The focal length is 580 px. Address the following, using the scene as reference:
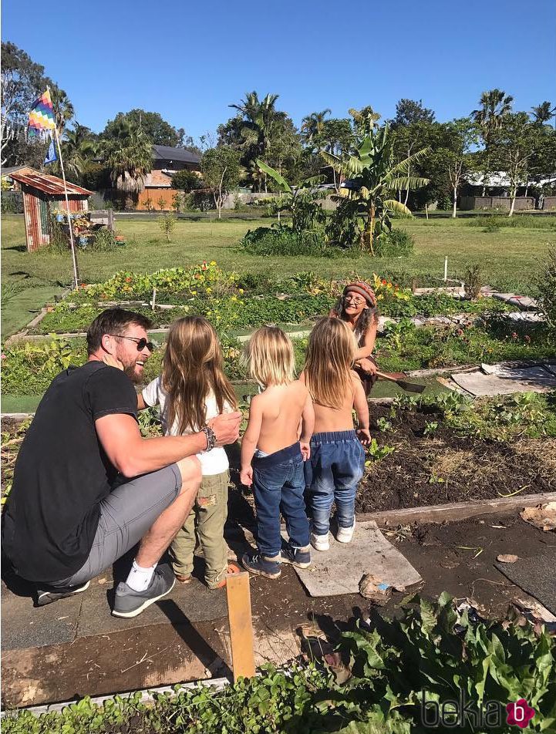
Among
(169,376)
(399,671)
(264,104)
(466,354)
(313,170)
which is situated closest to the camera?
(399,671)

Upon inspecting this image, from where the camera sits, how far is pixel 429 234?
29750 mm

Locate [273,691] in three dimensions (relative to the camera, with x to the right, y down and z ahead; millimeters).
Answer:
(-19, 1362, 2447)

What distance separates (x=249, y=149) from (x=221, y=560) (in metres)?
64.8

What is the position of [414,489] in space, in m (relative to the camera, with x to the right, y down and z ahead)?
(1.00, 0.89, 4.27)

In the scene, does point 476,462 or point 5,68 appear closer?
point 476,462

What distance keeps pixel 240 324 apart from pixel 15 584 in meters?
6.54

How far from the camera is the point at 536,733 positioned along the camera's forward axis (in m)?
1.85

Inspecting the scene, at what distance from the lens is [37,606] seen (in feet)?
10.1

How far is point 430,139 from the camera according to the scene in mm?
50719

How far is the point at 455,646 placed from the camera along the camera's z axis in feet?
7.61

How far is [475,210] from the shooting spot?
53031 millimetres

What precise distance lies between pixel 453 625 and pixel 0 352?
6838 mm

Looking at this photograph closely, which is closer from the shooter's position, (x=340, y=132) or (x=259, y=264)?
(x=259, y=264)

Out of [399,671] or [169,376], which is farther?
[169,376]

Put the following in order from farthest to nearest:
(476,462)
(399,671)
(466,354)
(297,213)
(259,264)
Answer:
1. (297,213)
2. (259,264)
3. (466,354)
4. (476,462)
5. (399,671)

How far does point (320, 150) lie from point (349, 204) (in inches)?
88.3

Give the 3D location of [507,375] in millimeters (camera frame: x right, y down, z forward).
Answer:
(2721, 105, 6938)

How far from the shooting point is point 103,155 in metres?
56.0

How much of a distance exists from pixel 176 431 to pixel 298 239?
766 inches

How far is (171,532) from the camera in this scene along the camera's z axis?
308 cm

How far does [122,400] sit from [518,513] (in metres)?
2.87

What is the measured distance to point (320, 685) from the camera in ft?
8.14
